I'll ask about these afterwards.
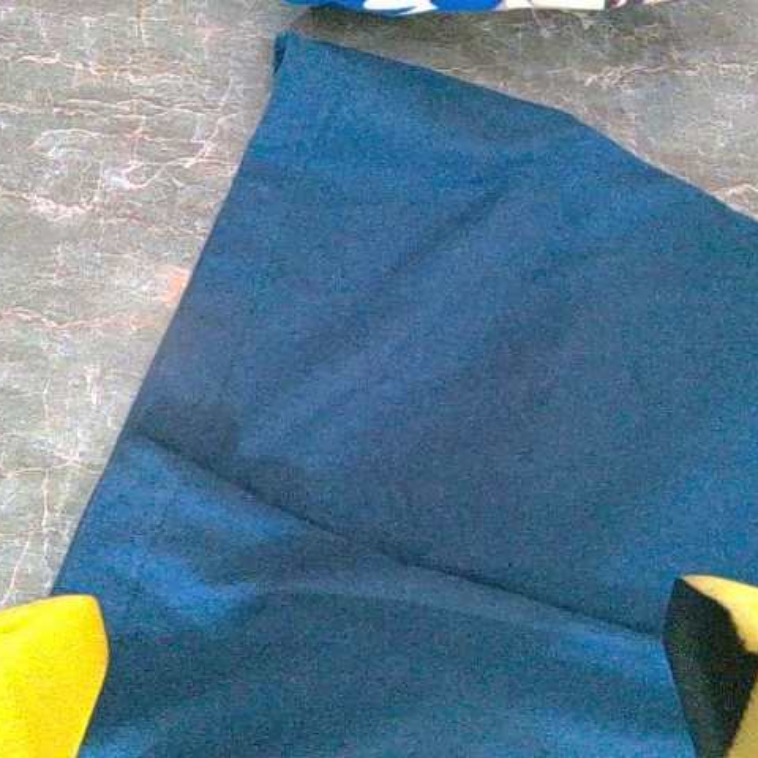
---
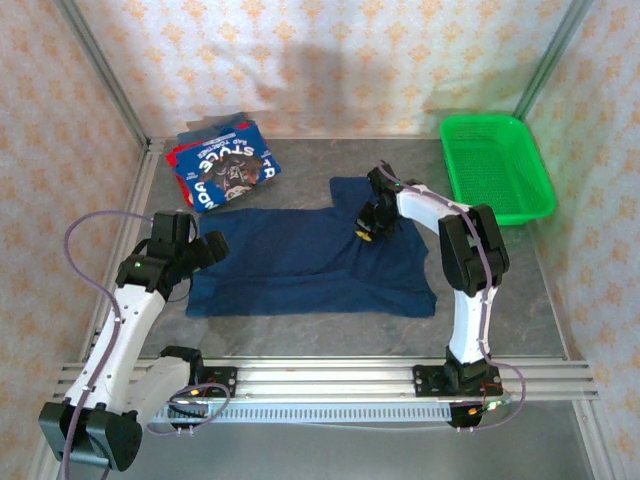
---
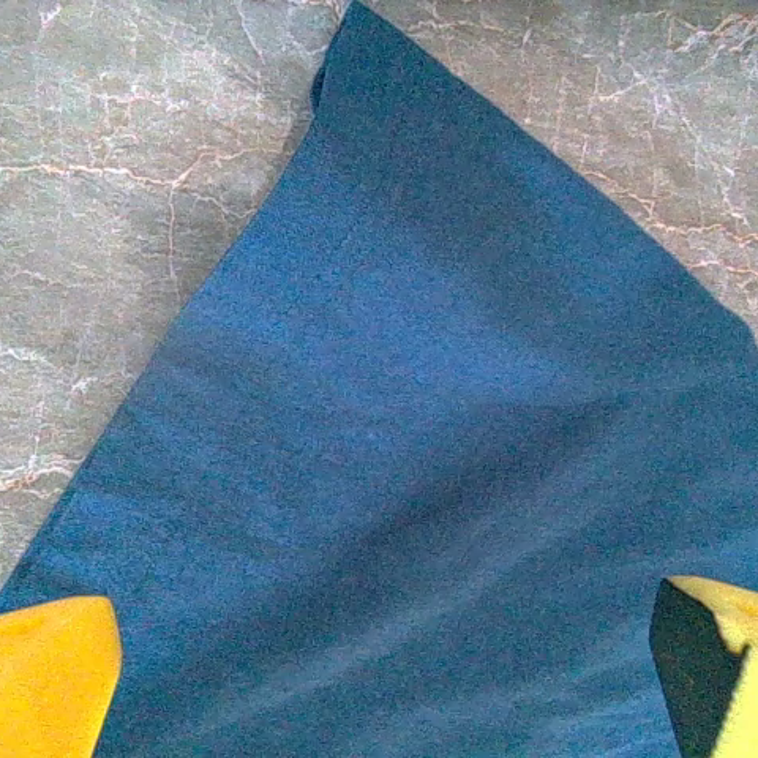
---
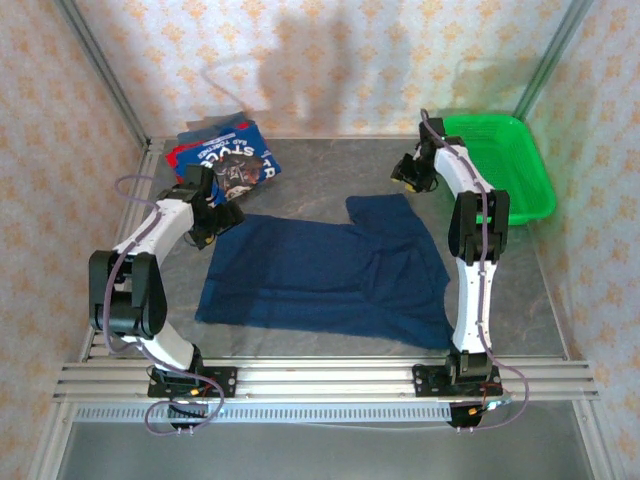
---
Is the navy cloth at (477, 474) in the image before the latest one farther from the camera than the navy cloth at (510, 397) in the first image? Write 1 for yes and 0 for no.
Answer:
0
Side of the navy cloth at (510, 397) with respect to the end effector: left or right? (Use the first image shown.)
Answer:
right
